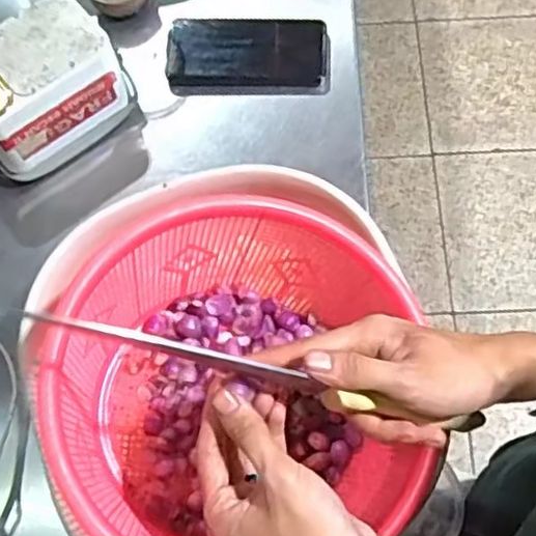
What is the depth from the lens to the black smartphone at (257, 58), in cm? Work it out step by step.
Edge pixels: (166, 59), (330, 59)
True size across the view: about 17.2 cm
Size in the image = 330 - 166 = 164 px
Focal length: about 680 px
Distance from the camera = focal length * true size / size in the image = 680 * 17.2 / 164 = 71.3 cm
